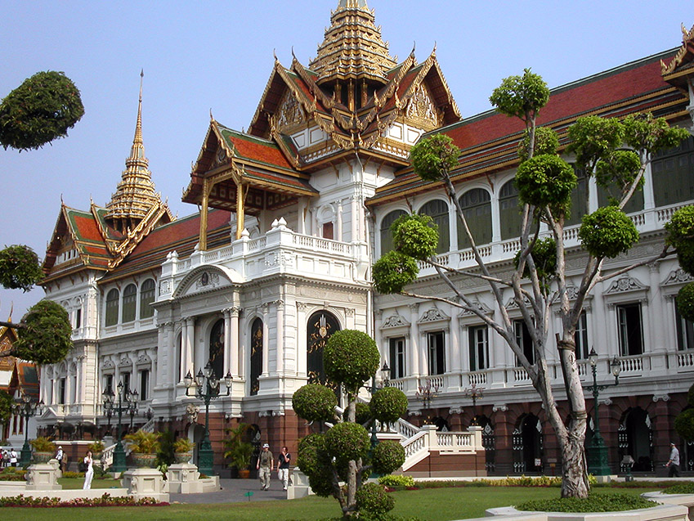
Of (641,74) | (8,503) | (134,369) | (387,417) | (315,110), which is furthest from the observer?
(134,369)

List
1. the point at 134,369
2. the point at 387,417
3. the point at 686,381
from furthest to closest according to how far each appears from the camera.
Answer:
1. the point at 134,369
2. the point at 686,381
3. the point at 387,417

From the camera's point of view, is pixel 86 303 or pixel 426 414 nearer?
pixel 426 414

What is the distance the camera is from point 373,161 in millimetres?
39065

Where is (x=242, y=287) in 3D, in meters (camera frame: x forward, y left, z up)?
(36.24, 4.11, -1.06)

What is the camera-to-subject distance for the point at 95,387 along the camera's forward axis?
52999 mm

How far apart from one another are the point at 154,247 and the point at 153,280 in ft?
13.2

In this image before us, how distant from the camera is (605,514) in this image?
484 inches

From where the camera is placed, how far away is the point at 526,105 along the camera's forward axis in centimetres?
1830

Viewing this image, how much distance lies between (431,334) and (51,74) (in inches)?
799

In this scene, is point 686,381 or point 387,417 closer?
point 387,417

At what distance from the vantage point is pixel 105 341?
5297cm

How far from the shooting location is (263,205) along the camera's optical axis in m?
41.8

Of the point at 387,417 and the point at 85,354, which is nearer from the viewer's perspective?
the point at 387,417

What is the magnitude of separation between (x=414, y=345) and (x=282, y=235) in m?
6.62

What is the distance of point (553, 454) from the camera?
2953cm

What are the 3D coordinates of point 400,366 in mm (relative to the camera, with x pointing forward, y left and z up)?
(36599, -2107, -4213)

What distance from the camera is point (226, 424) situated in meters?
35.0

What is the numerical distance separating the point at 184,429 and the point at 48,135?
2004cm

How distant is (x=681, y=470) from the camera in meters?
27.0

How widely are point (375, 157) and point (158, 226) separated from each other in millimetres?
24025

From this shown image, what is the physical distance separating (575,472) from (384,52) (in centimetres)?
3225

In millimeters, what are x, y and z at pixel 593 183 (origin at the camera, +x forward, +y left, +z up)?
(31143, -8298, 2592)
